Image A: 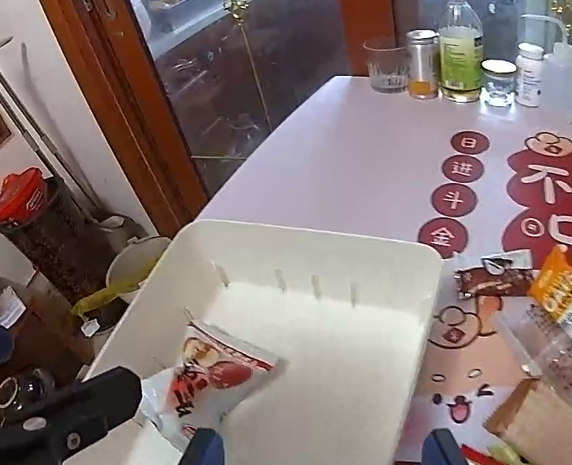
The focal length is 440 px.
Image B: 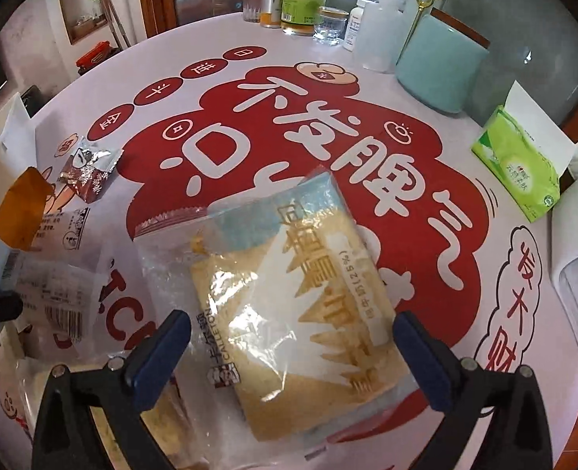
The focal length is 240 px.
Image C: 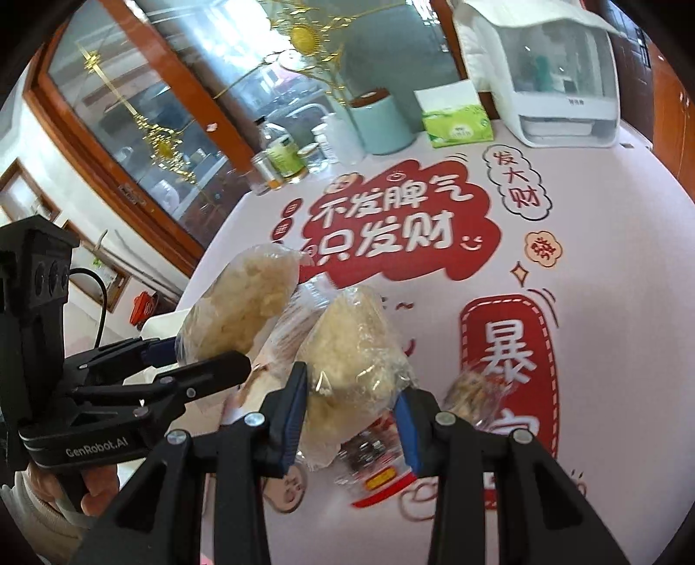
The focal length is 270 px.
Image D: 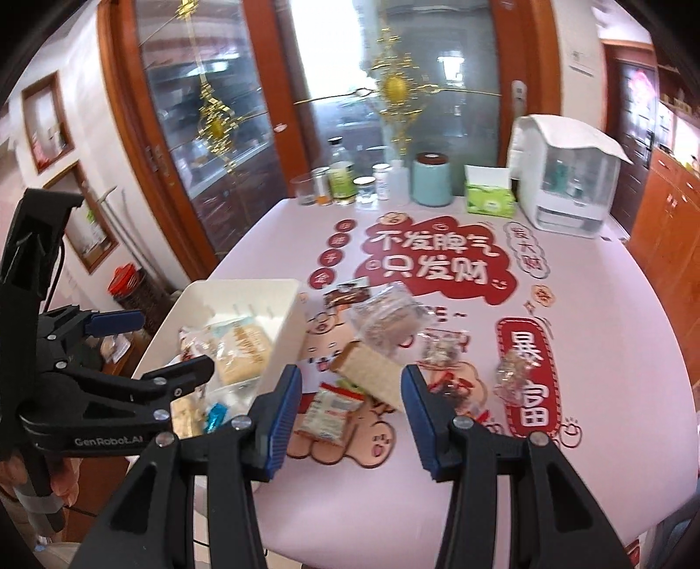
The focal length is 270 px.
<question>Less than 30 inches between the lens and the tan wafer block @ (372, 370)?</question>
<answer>Yes.</answer>
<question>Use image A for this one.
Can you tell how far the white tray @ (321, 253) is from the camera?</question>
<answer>15.0 inches.</answer>
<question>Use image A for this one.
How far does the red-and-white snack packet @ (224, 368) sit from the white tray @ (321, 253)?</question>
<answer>5.1 inches.</answer>
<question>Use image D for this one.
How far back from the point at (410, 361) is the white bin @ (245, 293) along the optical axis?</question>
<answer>2.6 inches.</answer>
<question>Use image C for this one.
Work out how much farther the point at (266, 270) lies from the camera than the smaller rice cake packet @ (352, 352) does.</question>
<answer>1.3 inches.</answer>
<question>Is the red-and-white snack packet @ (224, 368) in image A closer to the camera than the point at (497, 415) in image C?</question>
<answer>No.</answer>
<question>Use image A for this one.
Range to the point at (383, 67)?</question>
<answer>27.7 inches.</answer>
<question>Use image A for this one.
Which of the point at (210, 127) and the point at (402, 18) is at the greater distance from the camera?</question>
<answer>The point at (210, 127).</answer>
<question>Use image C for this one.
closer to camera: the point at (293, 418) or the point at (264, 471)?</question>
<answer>The point at (264, 471).</answer>
